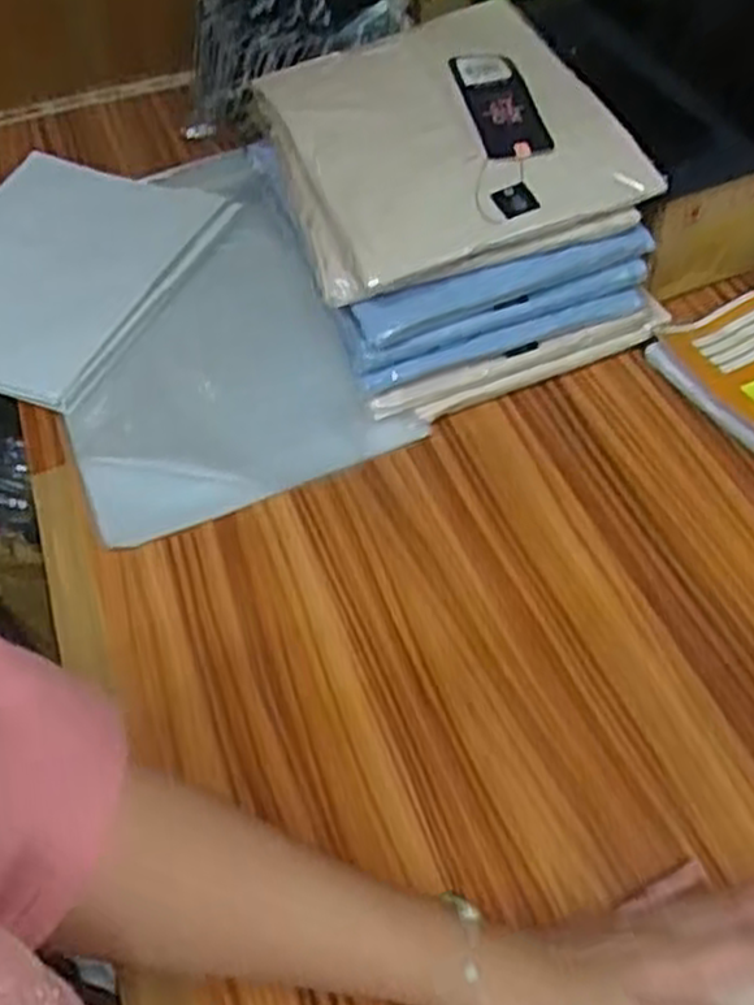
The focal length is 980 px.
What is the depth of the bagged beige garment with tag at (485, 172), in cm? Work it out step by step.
Endpoints: (291, 214), (608, 107)
Real size ≈ 23.6 cm
Size in pixels = √((608 - 291)² + (214 - 107)²) = 335 px
Depth = focal length · real size / size in pixels = 980 · 23.6 / 335 = 69.0 cm
